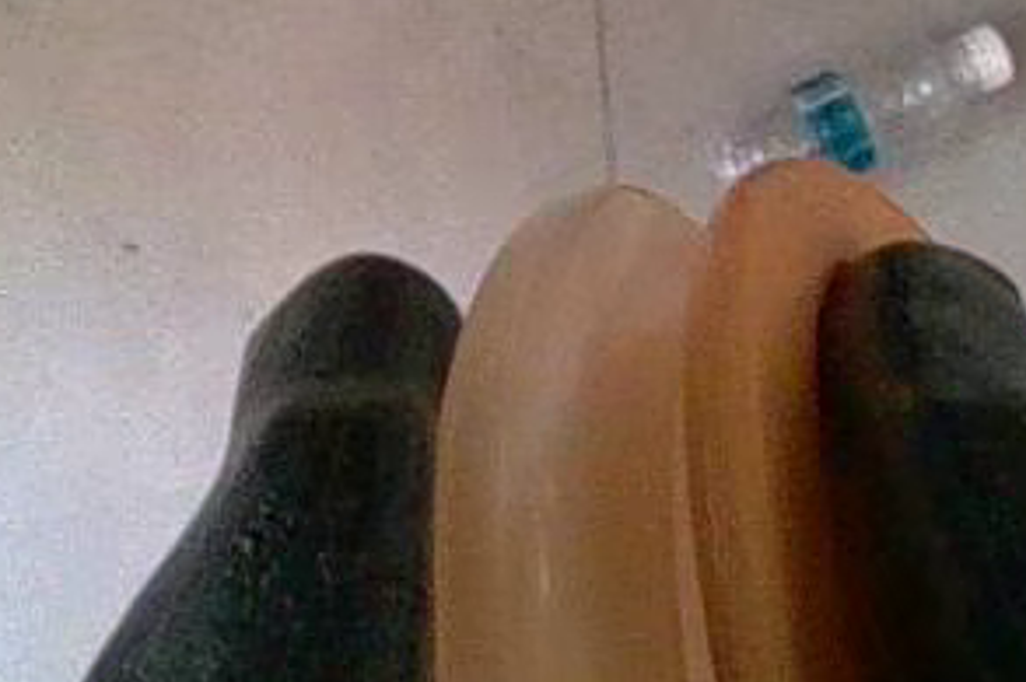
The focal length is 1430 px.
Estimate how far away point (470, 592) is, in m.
0.076
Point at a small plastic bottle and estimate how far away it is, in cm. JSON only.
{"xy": [866, 117], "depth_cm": 63.2}
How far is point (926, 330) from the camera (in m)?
0.082
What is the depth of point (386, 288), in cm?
9.2
